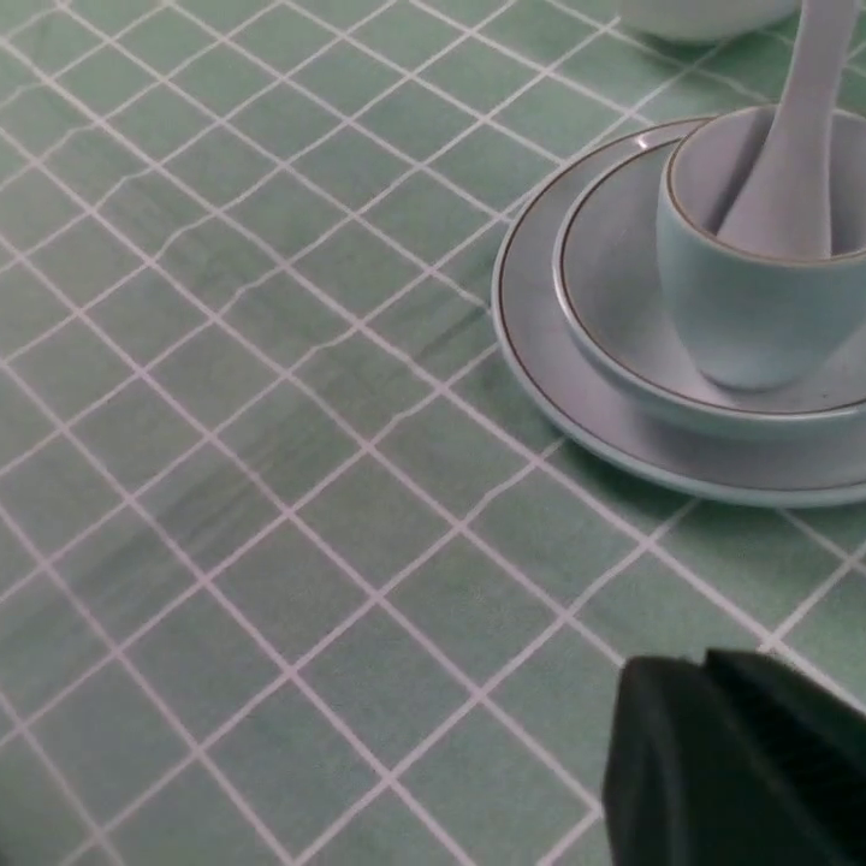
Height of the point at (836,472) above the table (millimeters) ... 18
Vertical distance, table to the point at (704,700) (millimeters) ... 240
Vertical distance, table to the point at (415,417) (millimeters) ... 0
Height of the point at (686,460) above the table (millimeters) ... 19
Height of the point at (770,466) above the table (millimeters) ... 18
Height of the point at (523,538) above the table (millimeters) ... 0
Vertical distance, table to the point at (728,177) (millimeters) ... 76
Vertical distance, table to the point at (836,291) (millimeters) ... 81
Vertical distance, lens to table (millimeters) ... 338
